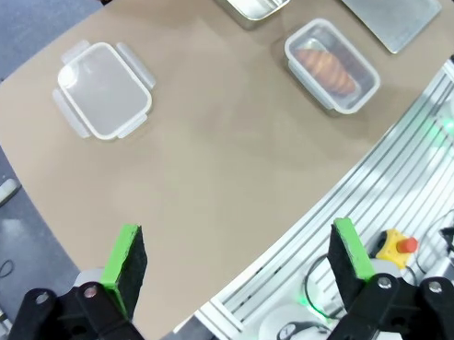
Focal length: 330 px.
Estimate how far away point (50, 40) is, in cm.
150.2
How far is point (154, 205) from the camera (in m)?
0.57
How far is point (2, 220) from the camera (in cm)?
124.0
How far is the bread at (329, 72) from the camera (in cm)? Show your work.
Real span ≈ 12.8 cm
Edges: (308, 49), (349, 93)
Span in pixels = √((349 − 308)² + (93 − 49)²) = 60 px
Distance from the camera = focal length × real span / span in pixels = 330 × 12.8 / 60 = 70.4 cm
